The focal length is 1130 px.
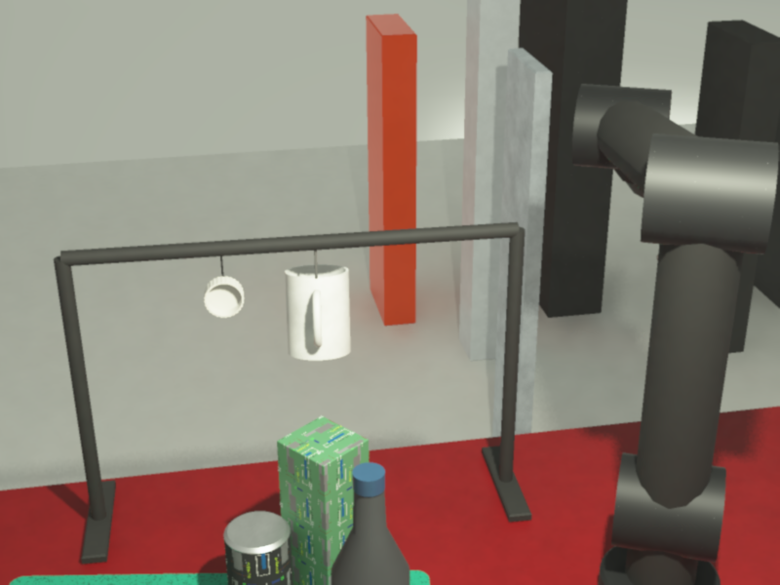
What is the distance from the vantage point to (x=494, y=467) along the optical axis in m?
1.544

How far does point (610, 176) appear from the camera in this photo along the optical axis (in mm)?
3755

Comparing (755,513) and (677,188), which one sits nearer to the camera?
(677,188)

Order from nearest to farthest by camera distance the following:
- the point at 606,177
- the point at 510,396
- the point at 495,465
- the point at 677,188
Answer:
the point at 677,188 < the point at 510,396 < the point at 495,465 < the point at 606,177

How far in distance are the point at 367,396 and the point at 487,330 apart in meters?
0.459

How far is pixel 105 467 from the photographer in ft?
10.335

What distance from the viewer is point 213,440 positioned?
3.271 m

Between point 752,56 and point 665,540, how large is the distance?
7.779 ft

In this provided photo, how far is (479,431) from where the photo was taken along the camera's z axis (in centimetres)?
330.4

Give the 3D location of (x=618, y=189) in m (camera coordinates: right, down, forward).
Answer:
(1.025, -0.461, 5.077)

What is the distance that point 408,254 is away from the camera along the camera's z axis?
12.461 ft

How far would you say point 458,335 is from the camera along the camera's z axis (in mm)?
3836

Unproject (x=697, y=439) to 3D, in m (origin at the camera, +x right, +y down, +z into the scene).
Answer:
(0.318, 0.152, 1.172)

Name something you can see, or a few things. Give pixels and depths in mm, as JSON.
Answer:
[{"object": "cap", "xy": [223, 296], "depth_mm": 1341}]

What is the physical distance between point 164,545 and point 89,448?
15.3cm

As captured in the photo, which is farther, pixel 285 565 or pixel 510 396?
pixel 510 396

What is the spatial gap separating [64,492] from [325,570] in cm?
44.2

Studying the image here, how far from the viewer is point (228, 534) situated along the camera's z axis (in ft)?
4.127
